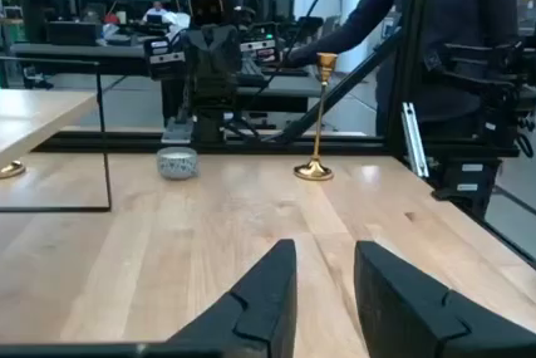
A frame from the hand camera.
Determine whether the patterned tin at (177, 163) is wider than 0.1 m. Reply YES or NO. NO.
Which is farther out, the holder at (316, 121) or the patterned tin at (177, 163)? The holder is farther.
